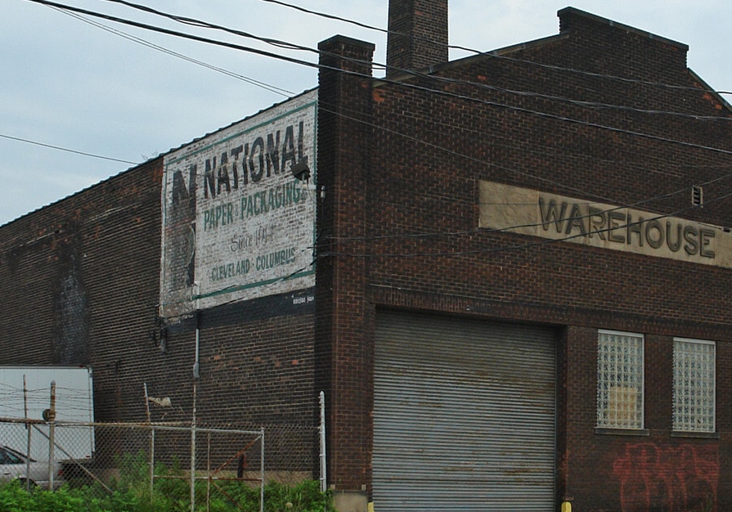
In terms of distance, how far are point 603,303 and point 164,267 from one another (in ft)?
29.6

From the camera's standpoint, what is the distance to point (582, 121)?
25.0 metres

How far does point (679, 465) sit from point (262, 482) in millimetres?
8950

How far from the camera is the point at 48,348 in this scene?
108 feet

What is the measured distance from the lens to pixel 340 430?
2176 cm

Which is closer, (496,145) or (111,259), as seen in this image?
(496,145)

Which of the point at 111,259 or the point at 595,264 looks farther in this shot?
the point at 111,259

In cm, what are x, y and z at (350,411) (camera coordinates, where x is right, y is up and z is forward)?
(-24, -256, 2192)

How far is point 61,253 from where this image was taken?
1280 inches

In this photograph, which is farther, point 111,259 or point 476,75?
point 111,259

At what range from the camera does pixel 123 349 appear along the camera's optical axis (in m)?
29.2

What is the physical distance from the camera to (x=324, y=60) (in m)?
22.2

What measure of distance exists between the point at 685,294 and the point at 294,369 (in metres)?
8.54

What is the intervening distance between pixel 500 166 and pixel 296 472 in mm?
6525

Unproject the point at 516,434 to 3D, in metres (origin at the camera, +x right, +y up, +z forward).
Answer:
(2.79, -3.32, 24.33)

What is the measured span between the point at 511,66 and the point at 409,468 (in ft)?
24.6

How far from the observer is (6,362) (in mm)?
36015

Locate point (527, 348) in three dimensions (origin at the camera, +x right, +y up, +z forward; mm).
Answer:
(3015, -1746, 24555)

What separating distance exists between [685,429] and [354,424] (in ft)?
26.0

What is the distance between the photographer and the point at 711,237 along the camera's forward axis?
26829 millimetres

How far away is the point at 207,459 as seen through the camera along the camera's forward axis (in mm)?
24322
